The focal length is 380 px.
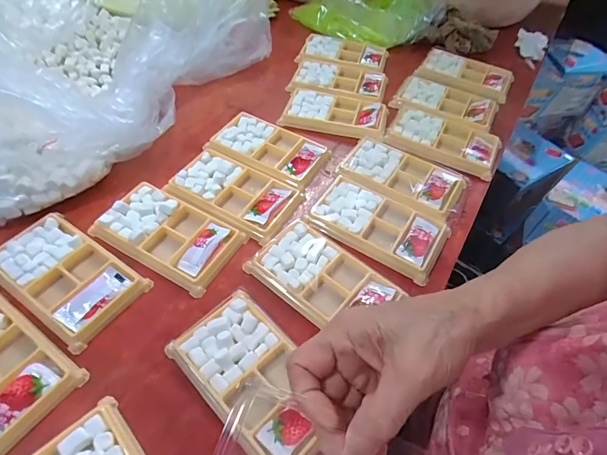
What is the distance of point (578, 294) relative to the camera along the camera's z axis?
0.29 metres

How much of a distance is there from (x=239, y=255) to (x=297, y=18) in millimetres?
501

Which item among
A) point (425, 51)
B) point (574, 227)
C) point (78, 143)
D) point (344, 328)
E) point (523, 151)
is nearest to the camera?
point (344, 328)

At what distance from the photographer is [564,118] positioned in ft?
3.51

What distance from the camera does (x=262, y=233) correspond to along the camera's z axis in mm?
385

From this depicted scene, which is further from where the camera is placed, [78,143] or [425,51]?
[425,51]

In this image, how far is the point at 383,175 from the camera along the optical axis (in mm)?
443

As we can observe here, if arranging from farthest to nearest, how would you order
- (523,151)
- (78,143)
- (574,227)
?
(523,151) > (78,143) > (574,227)

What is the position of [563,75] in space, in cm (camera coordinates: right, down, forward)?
(62.3, -36.5, 92.8)

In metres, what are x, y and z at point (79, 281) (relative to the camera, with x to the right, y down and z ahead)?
(-0.198, 0.048, 0.338)

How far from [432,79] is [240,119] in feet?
0.97

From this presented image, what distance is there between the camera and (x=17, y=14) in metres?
0.48

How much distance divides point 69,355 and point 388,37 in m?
0.60

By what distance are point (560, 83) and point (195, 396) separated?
1050 mm

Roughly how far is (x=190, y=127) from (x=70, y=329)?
0.28 m

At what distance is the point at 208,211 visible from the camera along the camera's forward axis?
0.40 meters

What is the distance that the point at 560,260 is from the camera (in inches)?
11.54

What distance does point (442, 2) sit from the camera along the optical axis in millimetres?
604

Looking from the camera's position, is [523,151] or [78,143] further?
[523,151]

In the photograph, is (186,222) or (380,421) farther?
(186,222)

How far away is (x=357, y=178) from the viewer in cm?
43.6

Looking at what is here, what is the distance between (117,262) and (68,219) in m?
0.09

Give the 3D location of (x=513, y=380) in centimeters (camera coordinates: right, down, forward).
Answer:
(16.8, 12.3, 31.1)
